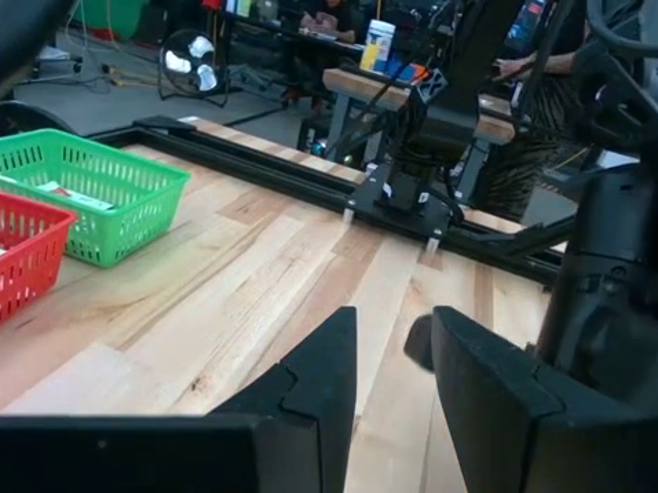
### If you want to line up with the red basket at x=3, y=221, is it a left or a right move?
Left, as far as I can tell.

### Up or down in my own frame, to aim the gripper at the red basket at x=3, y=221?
It's down in the gripper's frame.

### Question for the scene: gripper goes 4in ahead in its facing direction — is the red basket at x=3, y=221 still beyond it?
Yes

